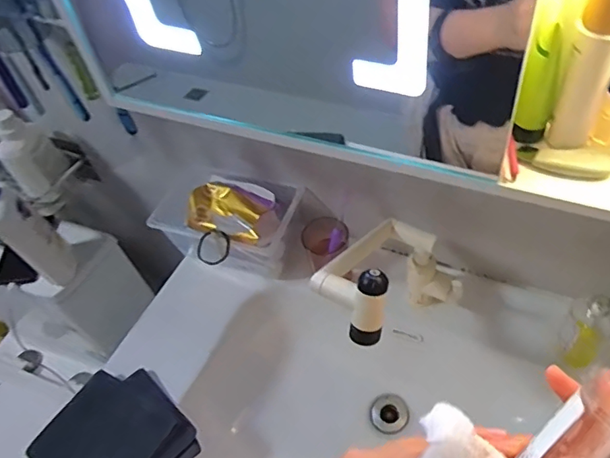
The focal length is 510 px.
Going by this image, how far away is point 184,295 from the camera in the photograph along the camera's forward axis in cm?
85.5

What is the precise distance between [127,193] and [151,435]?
0.686m

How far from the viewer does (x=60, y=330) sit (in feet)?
4.391

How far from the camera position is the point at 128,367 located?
2.630 ft

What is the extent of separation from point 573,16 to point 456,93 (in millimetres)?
456

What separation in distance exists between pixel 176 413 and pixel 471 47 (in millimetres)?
681

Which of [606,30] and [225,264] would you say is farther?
[225,264]

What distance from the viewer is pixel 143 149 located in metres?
1.171

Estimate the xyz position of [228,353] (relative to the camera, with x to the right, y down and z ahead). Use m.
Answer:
(-0.116, 0.195, 0.819)

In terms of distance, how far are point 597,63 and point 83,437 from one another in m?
0.721

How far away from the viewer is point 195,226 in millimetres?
808

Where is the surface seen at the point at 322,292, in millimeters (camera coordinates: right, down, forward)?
(20, 69, 554)

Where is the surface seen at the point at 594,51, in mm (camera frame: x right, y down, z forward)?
(240, -148, 391)

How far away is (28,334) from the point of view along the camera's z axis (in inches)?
52.22

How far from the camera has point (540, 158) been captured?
46.2 cm

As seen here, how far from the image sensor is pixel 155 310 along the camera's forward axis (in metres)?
0.839

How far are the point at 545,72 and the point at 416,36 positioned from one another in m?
0.129

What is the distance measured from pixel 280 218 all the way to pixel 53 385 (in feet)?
2.683

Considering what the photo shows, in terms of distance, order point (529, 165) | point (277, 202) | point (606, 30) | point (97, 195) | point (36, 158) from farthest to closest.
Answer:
point (97, 195) → point (36, 158) → point (277, 202) → point (529, 165) → point (606, 30)

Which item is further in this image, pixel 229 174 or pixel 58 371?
pixel 58 371

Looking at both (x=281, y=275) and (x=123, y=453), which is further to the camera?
(x=281, y=275)

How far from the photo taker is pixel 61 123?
103.7cm

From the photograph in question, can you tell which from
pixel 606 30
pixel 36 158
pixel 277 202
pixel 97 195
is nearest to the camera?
pixel 606 30
